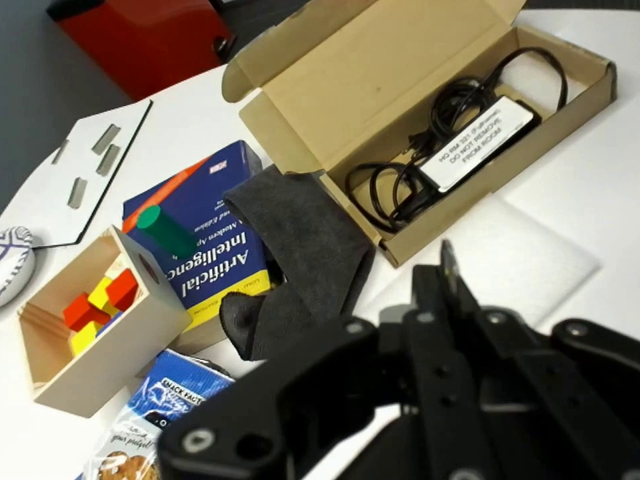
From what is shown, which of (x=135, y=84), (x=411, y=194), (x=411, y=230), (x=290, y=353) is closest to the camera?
(x=290, y=353)

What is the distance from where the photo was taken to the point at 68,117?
214.1cm

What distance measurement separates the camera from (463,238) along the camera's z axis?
0.432 metres

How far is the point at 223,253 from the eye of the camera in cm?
51.7

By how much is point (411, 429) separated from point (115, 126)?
0.907 metres

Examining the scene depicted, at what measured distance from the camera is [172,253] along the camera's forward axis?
1.774 feet

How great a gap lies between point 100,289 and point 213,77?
1.486ft

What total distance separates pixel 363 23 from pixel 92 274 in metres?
0.400

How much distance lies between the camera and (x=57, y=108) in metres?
2.103

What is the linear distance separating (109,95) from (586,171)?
2.334 m

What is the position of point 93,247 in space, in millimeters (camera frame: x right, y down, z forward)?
(-238, 8, 526)

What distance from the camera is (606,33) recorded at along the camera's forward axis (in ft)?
1.635

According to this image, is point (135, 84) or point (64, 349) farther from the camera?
point (135, 84)

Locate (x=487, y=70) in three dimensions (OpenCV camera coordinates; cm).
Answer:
(18.0, -18.2, 51.9)

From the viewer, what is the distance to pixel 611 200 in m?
0.396

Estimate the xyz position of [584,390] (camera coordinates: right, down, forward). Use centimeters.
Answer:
(5.0, 2.8, 9.0)

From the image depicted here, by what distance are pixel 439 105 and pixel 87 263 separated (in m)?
0.405

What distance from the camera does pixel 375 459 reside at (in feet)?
0.274

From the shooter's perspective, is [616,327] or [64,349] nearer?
[616,327]

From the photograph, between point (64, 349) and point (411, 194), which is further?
point (64, 349)

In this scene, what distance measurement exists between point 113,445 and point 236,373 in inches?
4.83

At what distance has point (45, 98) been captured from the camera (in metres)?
2.068

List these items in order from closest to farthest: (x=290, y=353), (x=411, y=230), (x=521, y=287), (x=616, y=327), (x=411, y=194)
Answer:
(x=290, y=353)
(x=616, y=327)
(x=521, y=287)
(x=411, y=230)
(x=411, y=194)
